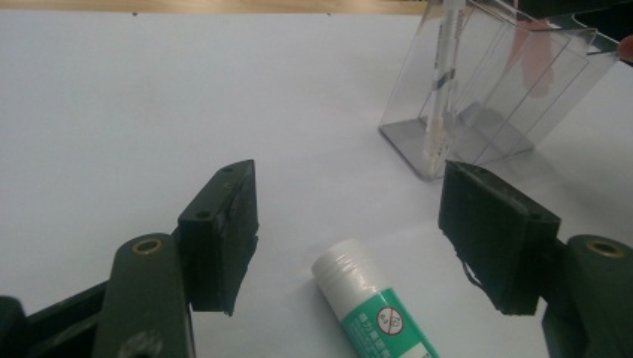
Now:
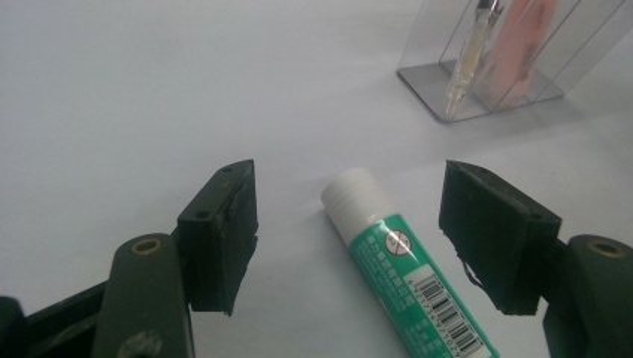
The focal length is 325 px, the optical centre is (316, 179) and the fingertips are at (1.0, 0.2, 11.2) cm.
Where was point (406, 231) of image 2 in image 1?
[398, 307]
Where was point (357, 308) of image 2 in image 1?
out of view
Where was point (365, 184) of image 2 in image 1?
[356, 257]
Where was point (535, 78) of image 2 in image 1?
[509, 132]
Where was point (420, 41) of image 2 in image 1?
[401, 97]
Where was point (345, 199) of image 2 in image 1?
[337, 273]
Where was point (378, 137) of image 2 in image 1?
[364, 198]
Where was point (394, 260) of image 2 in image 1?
[388, 340]
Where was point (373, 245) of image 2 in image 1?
[366, 323]
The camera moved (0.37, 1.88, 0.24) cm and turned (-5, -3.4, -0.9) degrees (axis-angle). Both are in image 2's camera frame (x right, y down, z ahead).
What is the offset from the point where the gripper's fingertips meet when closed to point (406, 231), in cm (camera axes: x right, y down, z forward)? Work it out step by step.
Match in image 1: (398, 307)
Lens distortion: small
Corrected for the turn = (398, 307) rotated by (5, 3.4, 0.9) degrees = (414, 278)
Shift in y = 278 − 231 = 47 px
Pixels from centre = 278 − 179 = 99 px
Depth = (focal length × move down − pixels from centre × move ahead) ÷ shift = (325 × 1.88 − 99 × 0.24) ÷ 47 = (611 − 23.76) ÷ 47 = 587.24 ÷ 47 = 12.5 cm
Right of the camera = (x − centre x) × depth ÷ focal length = (406 − 316) × 12.5 ÷ 325 = 3.5 cm
Down from the camera = (y − centre y) × depth ÷ focal length = (231 − 179) × 12.5 ÷ 325 = 2.0 cm
From the fingertips = (right, down, depth) − fingertips = (3.5, 2.0, 12.5) − (1.0, 0.2, 11.2) = (2.5, 1.8, 1.3) cm
Between the fingers? no
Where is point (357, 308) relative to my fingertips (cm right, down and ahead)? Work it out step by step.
Match in image 1: out of view, so can't triangulate
Estimated depth ≈ 12.7 cm
Right of the camera = (x − centre x) × depth ÷ focal length = (357 − 316) × 12.7 ÷ 325 = 1.6 cm
Down from the camera = (y − centre y) × depth ÷ focal length = (308 − 179) × 12.7 ÷ 325 = 5.0 cm
From the fingertips = (right, down, depth) − fingertips = (1.6, 5.0, 12.7) − (1.0, 0.2, 11.2) = (0.6, 4.8, 1.5) cm
Between the fingers? no
